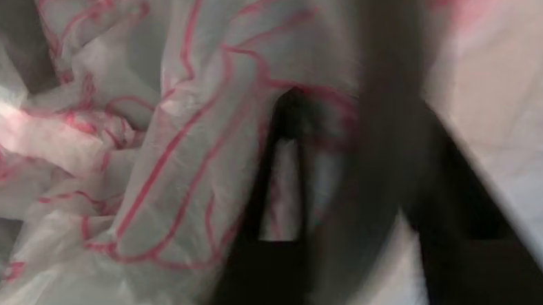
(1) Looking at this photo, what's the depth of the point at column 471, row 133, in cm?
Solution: 41.2 centimeters
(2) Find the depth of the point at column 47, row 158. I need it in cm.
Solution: 19.4 centimeters
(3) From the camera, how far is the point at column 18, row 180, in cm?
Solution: 19.1 centimeters
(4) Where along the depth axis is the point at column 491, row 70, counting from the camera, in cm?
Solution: 36.7 centimeters
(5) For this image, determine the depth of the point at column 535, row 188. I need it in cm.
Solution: 45.1 centimeters
